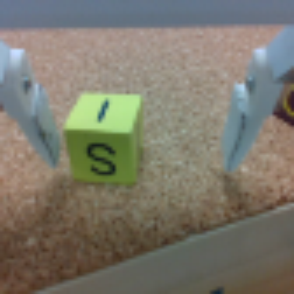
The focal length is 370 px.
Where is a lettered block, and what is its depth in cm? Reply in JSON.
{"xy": [103, 134], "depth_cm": 17.7}
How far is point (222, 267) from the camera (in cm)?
20.1
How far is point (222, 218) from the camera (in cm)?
17.8
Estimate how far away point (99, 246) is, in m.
0.166
